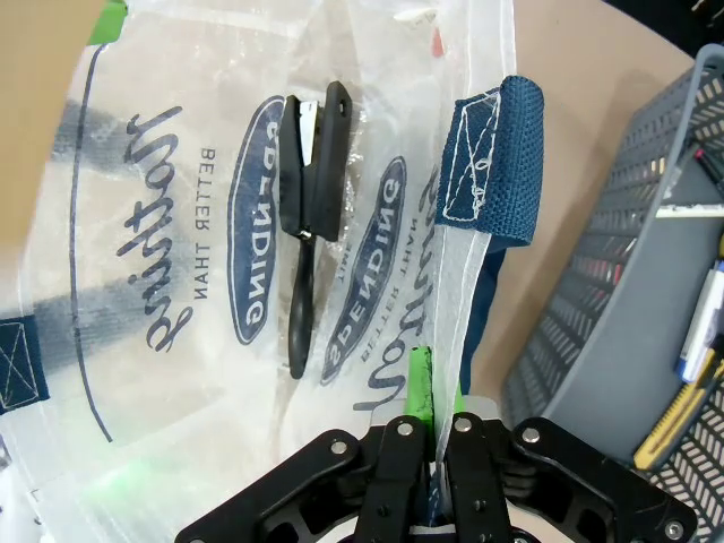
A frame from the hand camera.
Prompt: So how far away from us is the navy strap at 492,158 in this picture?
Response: approx. 0.109 m

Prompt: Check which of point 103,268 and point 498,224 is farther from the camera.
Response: point 103,268

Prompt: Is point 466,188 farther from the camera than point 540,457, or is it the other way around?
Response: point 466,188

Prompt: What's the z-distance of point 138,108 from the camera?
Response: approx. 0.186 m

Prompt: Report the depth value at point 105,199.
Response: approx. 0.191 m

